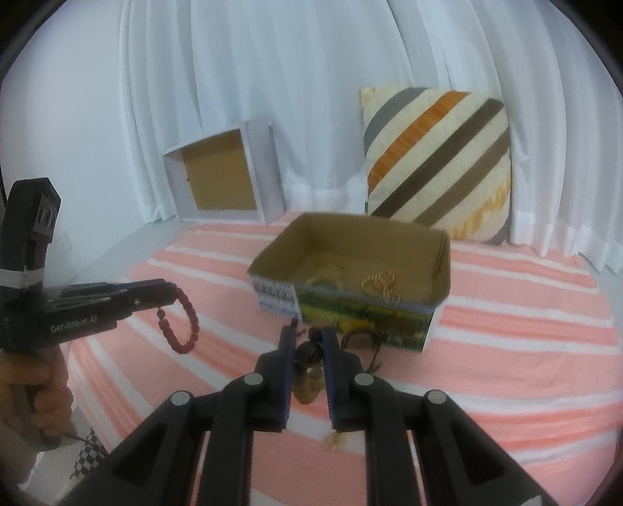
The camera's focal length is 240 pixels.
Judging from the image, how far is point x=376, y=110 from point x=342, y=280? Answer in cm. Round it. Answer in JSON. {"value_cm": 42}
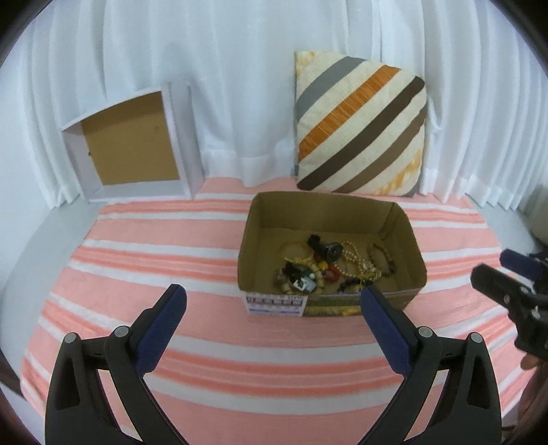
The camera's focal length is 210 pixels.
Judging from the image, how far is the striped pillow at x=360, y=127 from the brown cardboard box at x=248, y=246? Answer in cm. Round it. Answer in JSON. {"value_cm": 39}
